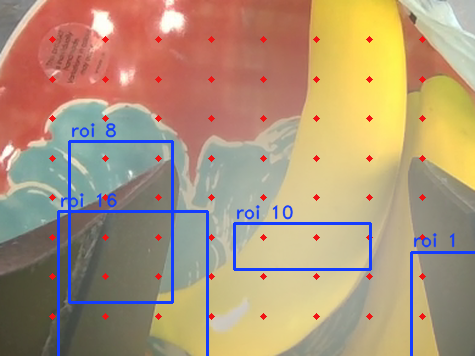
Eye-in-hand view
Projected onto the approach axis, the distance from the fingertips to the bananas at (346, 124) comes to 0.3 inches.
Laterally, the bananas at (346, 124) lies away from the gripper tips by 0.6 inches to the right.
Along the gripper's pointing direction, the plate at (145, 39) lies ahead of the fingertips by 2.6 inches.
